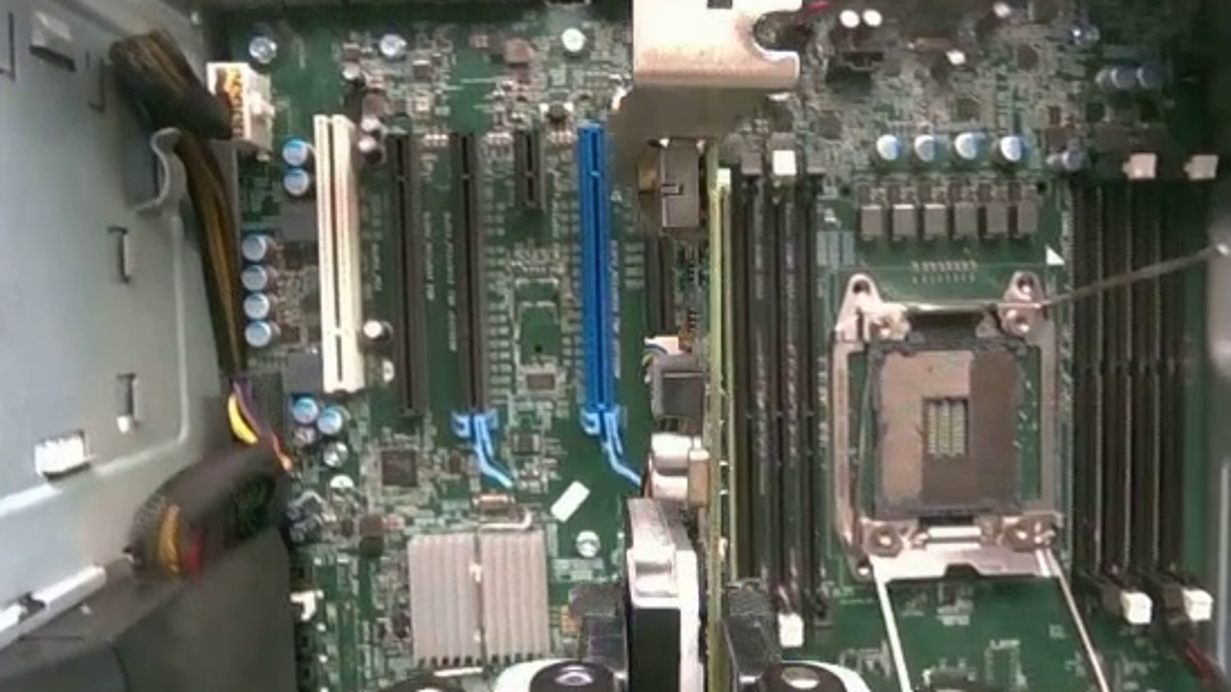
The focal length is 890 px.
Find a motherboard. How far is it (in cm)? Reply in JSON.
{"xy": [484, 340], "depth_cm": 28.6}
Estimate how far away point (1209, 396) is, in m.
0.298
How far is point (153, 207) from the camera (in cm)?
23.9
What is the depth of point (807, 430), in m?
0.291
